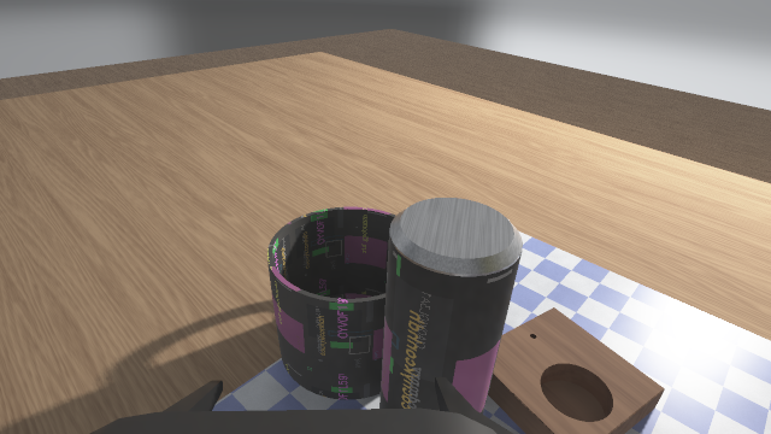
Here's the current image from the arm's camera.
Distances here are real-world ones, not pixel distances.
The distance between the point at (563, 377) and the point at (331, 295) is 0.16 m.
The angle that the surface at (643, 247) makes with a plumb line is 90 degrees.
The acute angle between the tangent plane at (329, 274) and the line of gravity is 2 degrees.
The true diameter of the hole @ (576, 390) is 0.04 m.
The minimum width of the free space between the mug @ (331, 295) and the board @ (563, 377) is 0.03 m.
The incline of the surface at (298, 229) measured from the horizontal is 89 degrees.
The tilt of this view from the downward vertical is 59 degrees.
